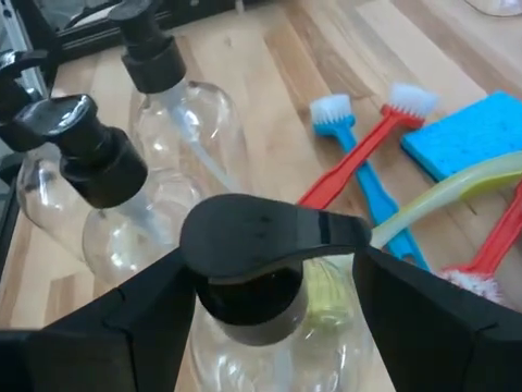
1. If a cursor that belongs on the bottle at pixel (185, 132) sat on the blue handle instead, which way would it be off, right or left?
Right.
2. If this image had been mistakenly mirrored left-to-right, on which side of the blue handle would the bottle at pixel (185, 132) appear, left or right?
Right.
